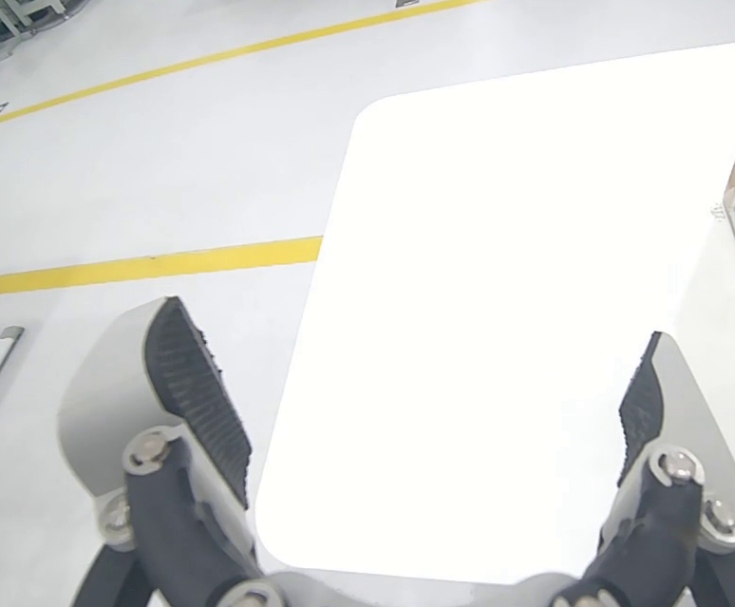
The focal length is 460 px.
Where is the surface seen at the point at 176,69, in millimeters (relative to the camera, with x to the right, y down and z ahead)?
(-1048, -1280, 2598)

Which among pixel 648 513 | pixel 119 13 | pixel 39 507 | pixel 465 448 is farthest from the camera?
pixel 119 13

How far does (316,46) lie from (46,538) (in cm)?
223.7

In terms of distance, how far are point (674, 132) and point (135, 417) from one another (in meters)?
0.549

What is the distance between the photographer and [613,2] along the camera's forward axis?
1764 mm

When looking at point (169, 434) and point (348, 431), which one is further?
point (348, 431)

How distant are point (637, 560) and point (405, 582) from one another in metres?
0.302

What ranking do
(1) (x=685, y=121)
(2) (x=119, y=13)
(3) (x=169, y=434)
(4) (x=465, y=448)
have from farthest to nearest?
(2) (x=119, y=13)
(1) (x=685, y=121)
(4) (x=465, y=448)
(3) (x=169, y=434)

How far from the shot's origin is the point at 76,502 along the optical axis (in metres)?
1.165

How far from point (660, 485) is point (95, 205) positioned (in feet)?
7.574

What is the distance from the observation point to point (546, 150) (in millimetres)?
502

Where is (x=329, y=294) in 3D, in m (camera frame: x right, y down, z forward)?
(-0.040, -0.009, 0.487)

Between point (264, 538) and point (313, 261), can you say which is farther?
point (313, 261)

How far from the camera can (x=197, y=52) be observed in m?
2.672

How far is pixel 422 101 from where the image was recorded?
0.644m

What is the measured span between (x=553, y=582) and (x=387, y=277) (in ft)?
1.384

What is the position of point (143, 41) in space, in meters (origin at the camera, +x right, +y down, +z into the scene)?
(-1.429, -1.673, 3.026)

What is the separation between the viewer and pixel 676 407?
8.9cm

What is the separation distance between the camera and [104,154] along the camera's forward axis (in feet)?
7.415

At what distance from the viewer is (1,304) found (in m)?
1.787

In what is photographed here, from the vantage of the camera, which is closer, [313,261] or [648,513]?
[648,513]

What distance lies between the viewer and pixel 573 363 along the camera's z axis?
35.4 cm

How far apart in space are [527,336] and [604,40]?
180.1 centimetres
